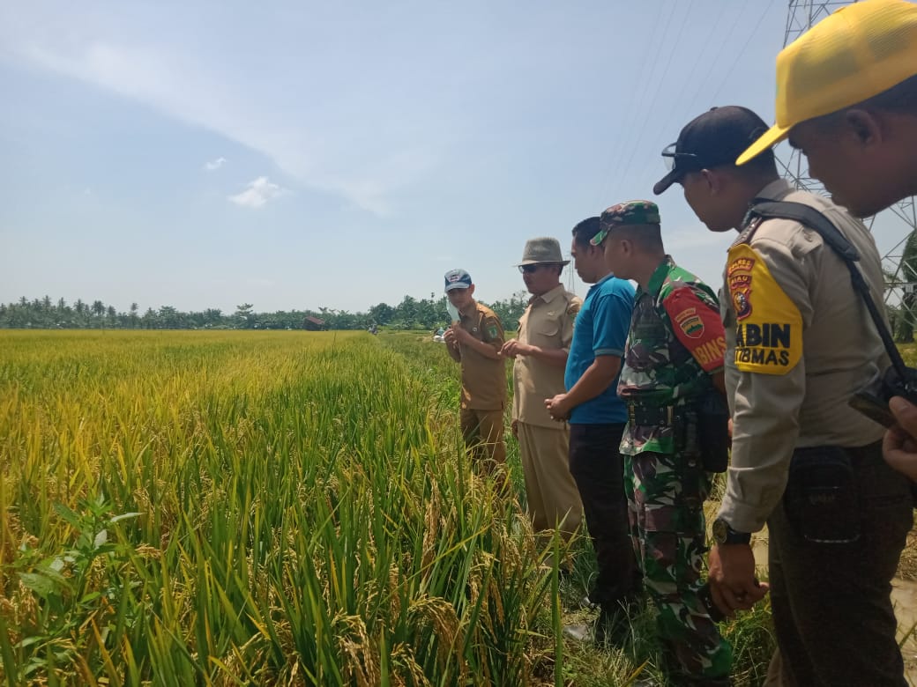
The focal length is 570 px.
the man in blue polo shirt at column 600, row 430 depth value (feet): 7.1
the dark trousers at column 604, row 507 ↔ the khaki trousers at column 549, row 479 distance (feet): 1.6
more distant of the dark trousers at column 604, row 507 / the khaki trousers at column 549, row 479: khaki trousers
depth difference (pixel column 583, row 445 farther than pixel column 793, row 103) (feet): 3.4
